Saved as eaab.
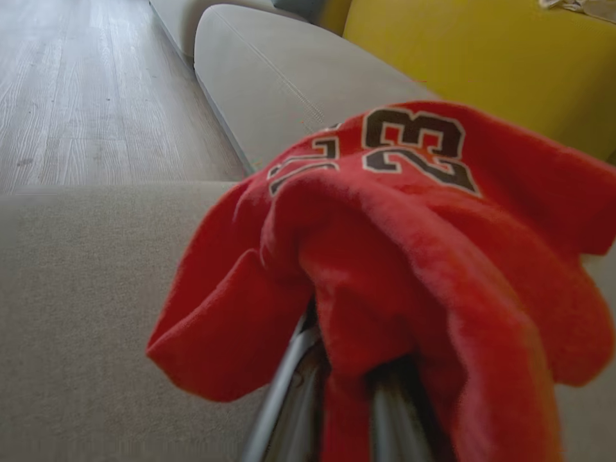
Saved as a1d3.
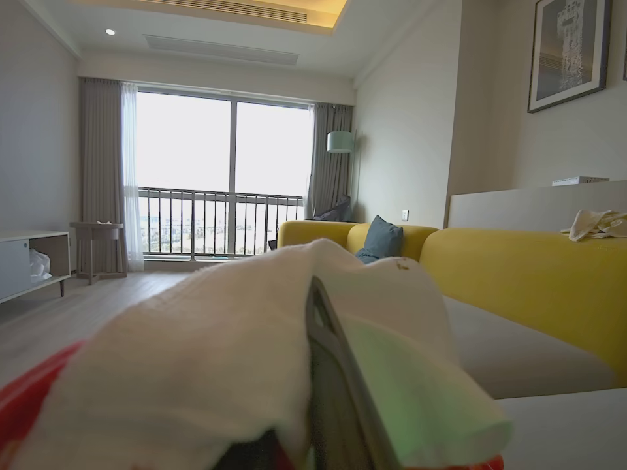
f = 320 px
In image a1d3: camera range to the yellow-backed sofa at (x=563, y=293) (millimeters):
1018
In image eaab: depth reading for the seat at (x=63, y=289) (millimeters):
195
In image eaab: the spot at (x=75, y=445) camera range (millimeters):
137
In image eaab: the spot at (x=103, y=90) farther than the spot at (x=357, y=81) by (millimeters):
439
